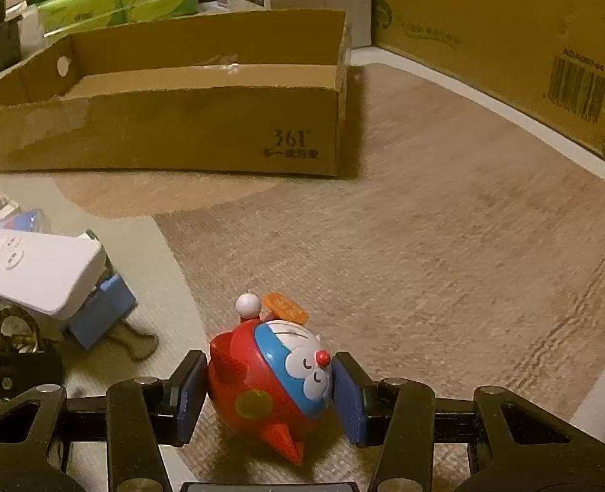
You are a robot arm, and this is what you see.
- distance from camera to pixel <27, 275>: 170 mm
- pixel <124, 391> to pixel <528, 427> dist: 84 mm
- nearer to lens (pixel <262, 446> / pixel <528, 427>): pixel <528, 427>
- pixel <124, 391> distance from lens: 86 mm
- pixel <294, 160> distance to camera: 294 mm
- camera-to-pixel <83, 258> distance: 168 mm
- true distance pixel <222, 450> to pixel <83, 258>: 98 mm
